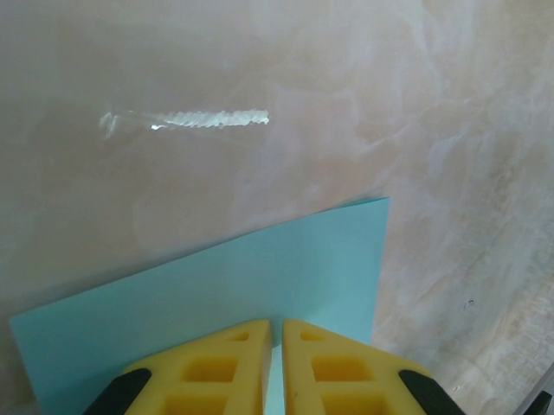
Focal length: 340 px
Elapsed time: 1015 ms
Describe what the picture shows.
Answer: A yellow and black gripper is positioned over a light blue sheet on a marbled surface, with a small strip of clear, shiny material lying nearby.
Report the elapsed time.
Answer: 1015 ms
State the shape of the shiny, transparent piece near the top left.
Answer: It is a long, thin strip.
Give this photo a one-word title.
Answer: Paper
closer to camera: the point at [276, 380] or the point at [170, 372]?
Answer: point at [170, 372]
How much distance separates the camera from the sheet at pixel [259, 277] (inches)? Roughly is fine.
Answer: 3
